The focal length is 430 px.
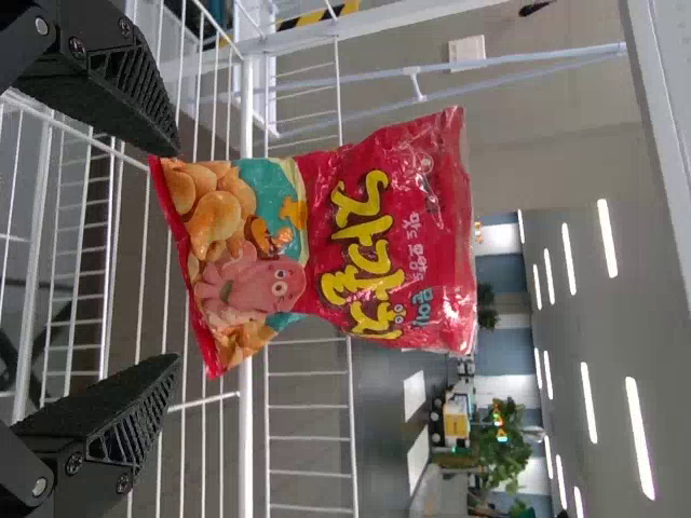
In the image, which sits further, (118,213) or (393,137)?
(118,213)

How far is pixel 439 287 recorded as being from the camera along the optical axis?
285 millimetres

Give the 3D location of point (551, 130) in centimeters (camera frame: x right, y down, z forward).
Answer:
(64.0, -38.8, 130.7)

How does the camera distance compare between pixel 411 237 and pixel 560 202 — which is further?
pixel 560 202

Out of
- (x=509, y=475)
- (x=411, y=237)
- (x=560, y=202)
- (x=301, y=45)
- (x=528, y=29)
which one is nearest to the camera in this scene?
(x=411, y=237)

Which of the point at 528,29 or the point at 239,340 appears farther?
the point at 528,29

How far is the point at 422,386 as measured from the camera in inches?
286.10

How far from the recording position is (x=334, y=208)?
290 millimetres

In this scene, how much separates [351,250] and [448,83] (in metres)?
1.357

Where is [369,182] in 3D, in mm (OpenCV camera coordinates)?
(17, -48, 281)

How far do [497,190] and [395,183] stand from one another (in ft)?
5.269

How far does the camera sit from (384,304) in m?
0.281

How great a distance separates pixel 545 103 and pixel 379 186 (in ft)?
4.218

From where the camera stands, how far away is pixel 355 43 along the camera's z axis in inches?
62.90

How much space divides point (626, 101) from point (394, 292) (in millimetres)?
1352

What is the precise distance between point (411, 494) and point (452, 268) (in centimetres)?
610.1

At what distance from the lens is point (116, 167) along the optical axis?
1.609 ft

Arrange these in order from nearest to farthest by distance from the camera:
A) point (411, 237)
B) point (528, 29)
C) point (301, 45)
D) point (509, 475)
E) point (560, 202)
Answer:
point (411, 237), point (301, 45), point (528, 29), point (560, 202), point (509, 475)

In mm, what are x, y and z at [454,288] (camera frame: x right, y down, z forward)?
(75, 23, 291)

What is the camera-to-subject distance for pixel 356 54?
1.586 metres

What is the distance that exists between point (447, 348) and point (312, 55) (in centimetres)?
158.1

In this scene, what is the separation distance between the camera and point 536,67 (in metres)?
1.364

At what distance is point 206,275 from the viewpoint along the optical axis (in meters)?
0.294
